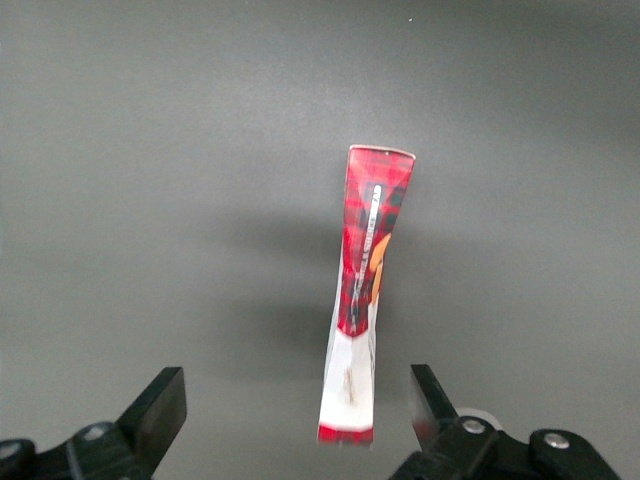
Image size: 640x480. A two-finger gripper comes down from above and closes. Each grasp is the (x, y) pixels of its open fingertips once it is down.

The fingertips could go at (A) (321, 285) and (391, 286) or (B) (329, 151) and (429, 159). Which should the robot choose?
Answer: A

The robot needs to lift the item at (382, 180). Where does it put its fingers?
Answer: [[319, 295], [389, 302]]

